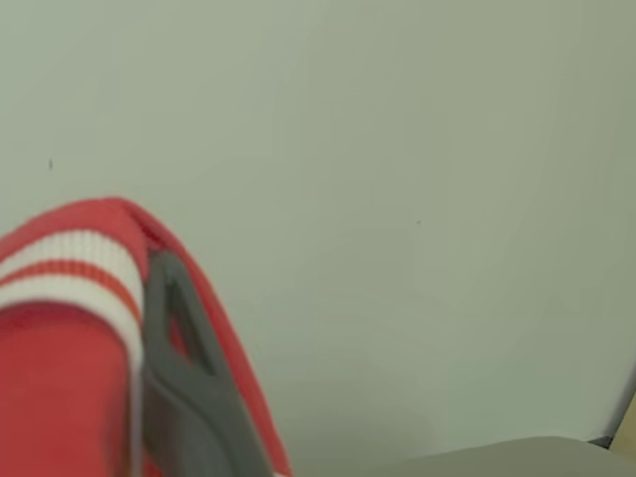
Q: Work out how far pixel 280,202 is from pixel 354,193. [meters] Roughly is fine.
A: Approx. 0.07 meters.
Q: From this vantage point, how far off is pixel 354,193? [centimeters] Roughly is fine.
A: Approx. 59 centimeters.
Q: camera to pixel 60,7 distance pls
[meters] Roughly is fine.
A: Approx. 0.38 meters.
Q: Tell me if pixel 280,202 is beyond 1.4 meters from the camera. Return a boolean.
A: False
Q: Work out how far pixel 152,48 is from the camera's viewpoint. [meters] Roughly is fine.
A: Approx. 0.43 meters.
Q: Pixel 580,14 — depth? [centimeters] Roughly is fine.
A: Approx. 66 centimeters.
